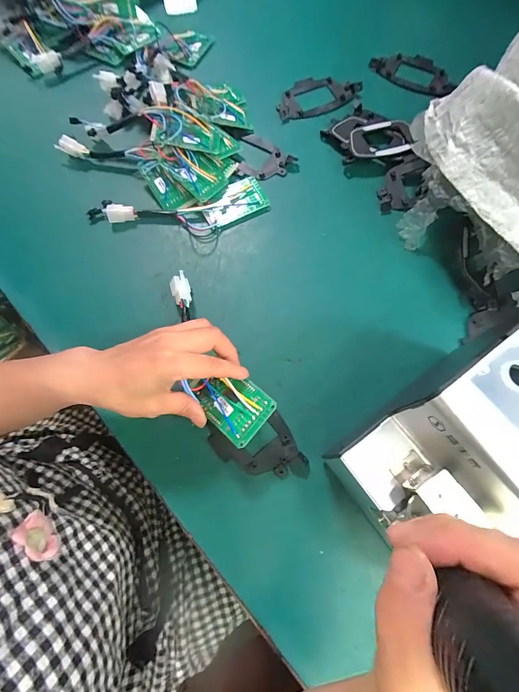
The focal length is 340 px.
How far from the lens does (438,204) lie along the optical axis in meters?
0.37

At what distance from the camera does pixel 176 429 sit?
342 millimetres

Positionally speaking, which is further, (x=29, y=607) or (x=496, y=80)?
(x=496, y=80)

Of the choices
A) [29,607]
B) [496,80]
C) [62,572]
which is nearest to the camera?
[29,607]

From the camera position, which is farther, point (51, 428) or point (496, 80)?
point (51, 428)

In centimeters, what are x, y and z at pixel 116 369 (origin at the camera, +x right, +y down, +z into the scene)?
(-11.1, 1.8, 26.0)

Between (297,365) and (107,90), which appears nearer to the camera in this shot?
(297,365)

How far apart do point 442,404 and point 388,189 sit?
329 mm

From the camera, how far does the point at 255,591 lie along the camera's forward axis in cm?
29.1

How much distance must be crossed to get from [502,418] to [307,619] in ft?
0.74

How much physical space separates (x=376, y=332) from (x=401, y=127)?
298 millimetres

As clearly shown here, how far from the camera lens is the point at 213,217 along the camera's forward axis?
426 mm

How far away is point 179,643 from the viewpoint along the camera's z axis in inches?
15.93

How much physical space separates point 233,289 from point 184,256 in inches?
2.99

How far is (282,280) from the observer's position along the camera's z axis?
1.293 ft

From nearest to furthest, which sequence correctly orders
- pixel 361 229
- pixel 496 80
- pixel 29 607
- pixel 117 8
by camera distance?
pixel 29 607, pixel 496 80, pixel 361 229, pixel 117 8

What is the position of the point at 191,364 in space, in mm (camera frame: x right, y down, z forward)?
(-54, 15, 271)

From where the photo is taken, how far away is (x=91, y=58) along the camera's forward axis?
1.767 ft

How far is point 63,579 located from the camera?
0.26 metres

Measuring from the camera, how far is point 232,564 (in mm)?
299

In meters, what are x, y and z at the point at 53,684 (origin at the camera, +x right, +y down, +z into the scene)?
(-0.127, 0.209, 0.208)

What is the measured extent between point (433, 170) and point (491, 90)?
0.07 metres

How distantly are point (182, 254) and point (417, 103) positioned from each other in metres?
0.45
